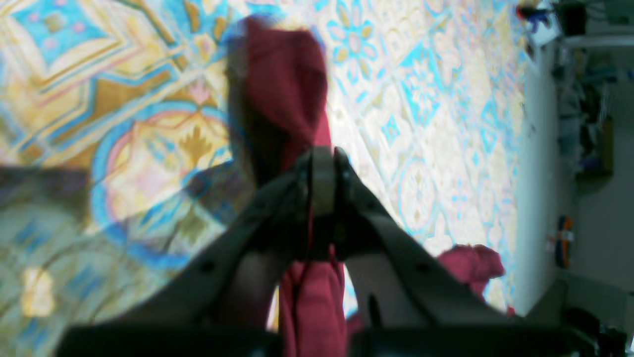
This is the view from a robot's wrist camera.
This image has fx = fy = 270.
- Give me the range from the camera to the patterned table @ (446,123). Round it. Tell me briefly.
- In this image, the depth of the patterned table @ (446,123) is roughly 35 cm.
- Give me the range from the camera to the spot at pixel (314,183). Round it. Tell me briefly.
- In this image, the depth of the spot at pixel (314,183) is roughly 10 cm.
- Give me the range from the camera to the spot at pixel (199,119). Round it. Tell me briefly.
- In this image, the depth of the spot at pixel (199,119) is roughly 14 cm.
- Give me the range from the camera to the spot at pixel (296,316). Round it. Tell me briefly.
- In this image, the depth of the spot at pixel (296,316) is roughly 17 cm.
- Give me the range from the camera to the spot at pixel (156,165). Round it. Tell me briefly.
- In this image, the depth of the spot at pixel (156,165) is roughly 13 cm.
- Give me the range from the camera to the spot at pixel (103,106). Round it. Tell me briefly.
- In this image, the depth of the spot at pixel (103,106) is roughly 11 cm.
